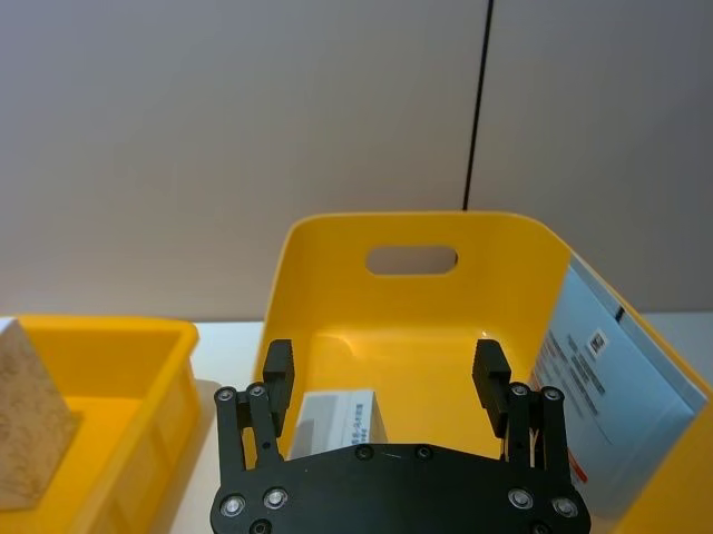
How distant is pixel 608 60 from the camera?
322 millimetres

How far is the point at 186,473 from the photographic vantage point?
0.29 meters

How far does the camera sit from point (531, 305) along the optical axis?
363 millimetres

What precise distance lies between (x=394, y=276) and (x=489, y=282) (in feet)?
0.28

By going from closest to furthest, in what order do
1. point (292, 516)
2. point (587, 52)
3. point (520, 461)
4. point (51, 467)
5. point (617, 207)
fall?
point (292, 516) → point (520, 461) → point (51, 467) → point (587, 52) → point (617, 207)

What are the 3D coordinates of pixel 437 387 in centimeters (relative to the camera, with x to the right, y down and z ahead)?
(6.6, 10.1, 36.3)

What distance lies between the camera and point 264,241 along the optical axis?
15.27 inches

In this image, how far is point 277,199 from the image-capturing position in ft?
1.21

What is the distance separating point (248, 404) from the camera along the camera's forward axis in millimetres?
144

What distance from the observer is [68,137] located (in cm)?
33.3

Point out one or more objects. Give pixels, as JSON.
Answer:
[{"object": "pale flat pack", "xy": [607, 384]}, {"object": "white carton", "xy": [340, 421]}]

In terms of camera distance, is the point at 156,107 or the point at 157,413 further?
the point at 156,107

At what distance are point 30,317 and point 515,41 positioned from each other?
15.84 inches

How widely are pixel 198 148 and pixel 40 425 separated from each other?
0.22 meters

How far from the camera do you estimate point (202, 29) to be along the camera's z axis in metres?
0.30

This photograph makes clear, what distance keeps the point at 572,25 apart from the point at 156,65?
29.9 cm

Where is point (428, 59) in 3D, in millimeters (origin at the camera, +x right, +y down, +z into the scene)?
(51, -152, 319)

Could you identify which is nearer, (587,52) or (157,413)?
(157,413)
